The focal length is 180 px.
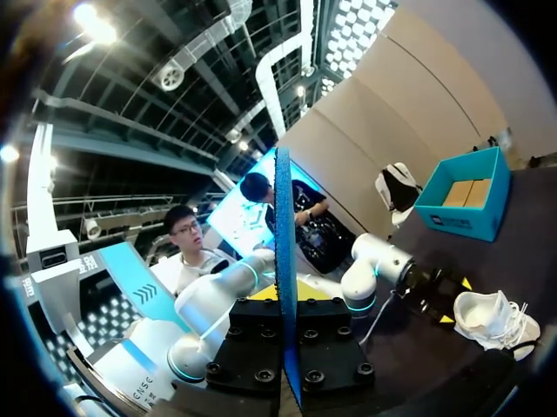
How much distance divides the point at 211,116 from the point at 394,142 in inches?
239.35

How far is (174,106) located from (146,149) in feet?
5.544

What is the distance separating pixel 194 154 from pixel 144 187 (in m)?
2.326

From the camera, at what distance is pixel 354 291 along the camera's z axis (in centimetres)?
40.7

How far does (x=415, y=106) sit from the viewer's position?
1.551 metres

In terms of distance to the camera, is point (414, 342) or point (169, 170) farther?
point (169, 170)

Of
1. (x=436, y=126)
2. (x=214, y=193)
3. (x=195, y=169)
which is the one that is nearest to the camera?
(x=436, y=126)

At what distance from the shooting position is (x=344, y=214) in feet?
6.661

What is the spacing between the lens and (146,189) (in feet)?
16.395

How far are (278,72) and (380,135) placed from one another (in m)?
5.098

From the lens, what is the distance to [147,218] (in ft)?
18.770

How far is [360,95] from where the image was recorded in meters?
1.789

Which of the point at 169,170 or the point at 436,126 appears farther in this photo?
the point at 169,170

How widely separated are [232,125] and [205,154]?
1.558 m

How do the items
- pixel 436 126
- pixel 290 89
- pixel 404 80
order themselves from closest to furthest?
pixel 404 80
pixel 436 126
pixel 290 89

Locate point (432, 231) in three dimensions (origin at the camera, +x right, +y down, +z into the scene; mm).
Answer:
(602, 76, 605)

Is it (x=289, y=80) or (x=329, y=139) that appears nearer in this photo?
(x=329, y=139)

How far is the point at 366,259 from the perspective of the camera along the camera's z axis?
47.7 cm

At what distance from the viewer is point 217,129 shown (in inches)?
241.93

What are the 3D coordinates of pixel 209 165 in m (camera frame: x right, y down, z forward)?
(-3.253, -1.925, 6.634)

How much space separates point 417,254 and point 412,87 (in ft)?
6.682

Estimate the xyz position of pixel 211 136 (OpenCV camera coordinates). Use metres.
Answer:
(-3.065, -2.988, 6.208)

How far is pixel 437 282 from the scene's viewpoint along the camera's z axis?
311 millimetres
